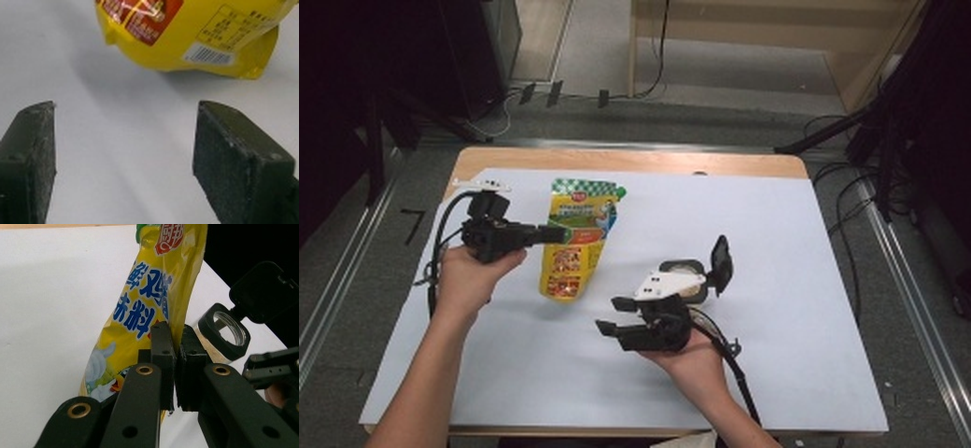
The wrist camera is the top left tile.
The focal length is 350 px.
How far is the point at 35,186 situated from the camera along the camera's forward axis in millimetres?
72

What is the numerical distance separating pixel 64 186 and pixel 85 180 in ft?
0.038

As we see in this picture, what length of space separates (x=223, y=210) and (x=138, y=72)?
0.144m

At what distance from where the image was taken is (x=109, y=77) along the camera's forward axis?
0.222m

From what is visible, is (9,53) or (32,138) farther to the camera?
(9,53)

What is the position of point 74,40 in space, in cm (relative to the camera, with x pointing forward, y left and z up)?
(24.8, 5.5, 5.2)

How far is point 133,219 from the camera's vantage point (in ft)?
0.539

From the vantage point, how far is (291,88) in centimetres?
20.2

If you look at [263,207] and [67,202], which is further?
[67,202]

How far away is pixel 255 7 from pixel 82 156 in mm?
111

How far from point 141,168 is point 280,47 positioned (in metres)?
0.115

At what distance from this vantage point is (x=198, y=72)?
0.216m

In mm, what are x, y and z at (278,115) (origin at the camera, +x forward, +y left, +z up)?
(193, -66, -2)

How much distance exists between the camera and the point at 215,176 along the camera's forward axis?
0.305ft

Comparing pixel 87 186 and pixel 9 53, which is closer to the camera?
pixel 87 186

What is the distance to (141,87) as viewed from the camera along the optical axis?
0.215 m

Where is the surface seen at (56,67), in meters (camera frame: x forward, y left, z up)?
(0.232, 0.064, 0.030)

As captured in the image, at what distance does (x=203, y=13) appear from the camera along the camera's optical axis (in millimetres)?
152

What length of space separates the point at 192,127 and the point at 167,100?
2.4 cm

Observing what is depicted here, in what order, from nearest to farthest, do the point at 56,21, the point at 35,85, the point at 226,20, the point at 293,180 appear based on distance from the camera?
the point at 293,180 → the point at 226,20 → the point at 35,85 → the point at 56,21

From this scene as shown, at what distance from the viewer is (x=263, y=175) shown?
74 mm

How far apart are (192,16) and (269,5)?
0.031m

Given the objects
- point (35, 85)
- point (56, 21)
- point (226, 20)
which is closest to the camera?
point (226, 20)
